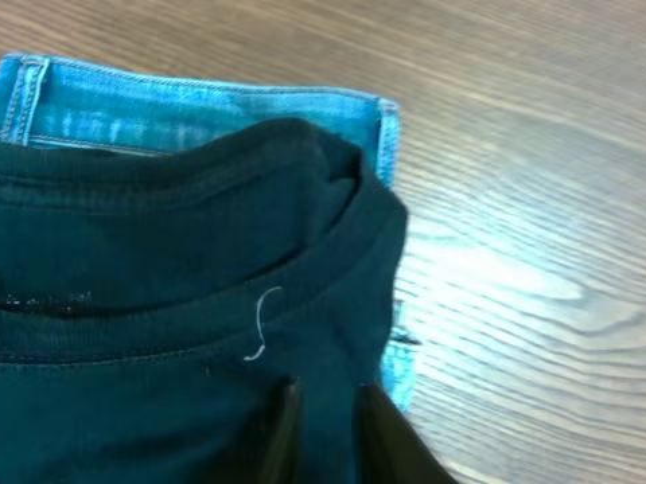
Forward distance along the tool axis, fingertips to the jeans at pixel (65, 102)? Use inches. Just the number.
4.7
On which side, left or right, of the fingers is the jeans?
left
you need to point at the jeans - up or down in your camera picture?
up
